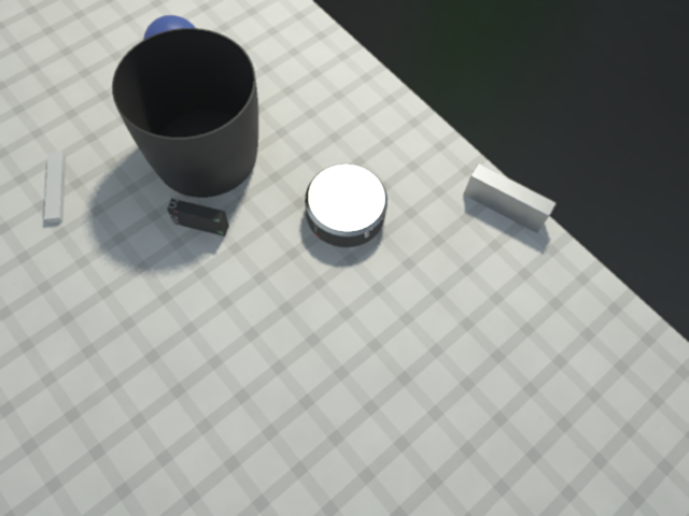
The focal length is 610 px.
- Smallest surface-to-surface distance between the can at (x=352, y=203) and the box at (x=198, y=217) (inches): 3.2 inches
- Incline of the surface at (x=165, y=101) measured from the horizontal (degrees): 83°
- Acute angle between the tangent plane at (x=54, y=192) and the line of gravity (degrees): 89°
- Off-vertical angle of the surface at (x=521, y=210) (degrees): 0°
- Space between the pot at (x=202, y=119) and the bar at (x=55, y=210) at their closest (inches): 3.6 inches
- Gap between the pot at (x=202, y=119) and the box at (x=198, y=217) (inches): 0.7 inches
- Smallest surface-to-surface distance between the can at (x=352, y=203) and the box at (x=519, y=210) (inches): 3.5 inches
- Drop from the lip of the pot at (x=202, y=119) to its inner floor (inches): 4.5 inches
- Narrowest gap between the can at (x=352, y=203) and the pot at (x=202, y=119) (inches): 2.6 inches
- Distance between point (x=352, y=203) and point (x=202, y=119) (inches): 8.3 inches
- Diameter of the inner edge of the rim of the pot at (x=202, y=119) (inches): 5.1 inches
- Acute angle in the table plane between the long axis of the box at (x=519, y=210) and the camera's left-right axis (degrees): 31°
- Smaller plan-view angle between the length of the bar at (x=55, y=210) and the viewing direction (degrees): 13°
